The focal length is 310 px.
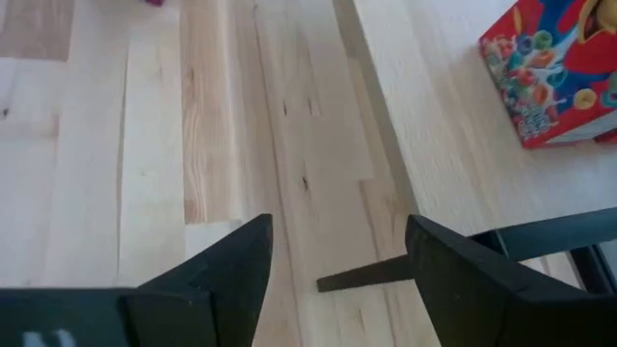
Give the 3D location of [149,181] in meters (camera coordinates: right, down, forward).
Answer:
(-0.126, 0.004, 0.244)

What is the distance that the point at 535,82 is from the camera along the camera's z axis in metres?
0.156

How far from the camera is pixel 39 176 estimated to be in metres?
0.223

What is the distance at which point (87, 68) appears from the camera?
26.3 cm

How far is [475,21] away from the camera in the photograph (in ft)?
0.643

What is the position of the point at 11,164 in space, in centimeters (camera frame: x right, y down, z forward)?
(-21.3, -0.8, 22.0)

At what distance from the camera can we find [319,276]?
0.845 ft

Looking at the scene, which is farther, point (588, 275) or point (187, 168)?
point (588, 275)

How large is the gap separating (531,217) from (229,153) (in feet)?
0.717

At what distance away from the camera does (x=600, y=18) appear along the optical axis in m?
0.129

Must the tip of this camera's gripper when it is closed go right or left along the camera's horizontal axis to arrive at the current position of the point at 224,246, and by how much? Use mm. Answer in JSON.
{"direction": "left", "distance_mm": 33}

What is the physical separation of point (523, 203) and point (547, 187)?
0.022m

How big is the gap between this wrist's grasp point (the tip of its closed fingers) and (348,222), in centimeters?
17.6

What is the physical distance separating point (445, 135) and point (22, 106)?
29.8 centimetres

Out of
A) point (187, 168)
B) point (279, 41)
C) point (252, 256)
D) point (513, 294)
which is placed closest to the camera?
point (513, 294)

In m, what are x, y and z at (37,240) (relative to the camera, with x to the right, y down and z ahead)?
(-0.184, 0.043, 0.209)

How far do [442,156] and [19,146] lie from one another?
28.4 centimetres

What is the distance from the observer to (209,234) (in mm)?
244

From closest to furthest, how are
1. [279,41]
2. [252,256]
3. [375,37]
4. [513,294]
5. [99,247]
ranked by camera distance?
[513,294]
[252,256]
[375,37]
[99,247]
[279,41]

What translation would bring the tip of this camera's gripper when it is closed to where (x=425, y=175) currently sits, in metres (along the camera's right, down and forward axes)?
(0.039, -0.019, 0.029)

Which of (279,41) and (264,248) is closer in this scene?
(264,248)

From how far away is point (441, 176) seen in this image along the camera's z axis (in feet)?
0.461

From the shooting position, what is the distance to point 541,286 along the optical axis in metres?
0.061

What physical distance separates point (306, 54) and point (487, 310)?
32.2 cm

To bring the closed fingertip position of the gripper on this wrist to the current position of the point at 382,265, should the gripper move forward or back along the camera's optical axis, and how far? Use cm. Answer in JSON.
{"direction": "forward", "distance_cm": 5.8}

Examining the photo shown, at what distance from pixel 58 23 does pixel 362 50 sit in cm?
27.7
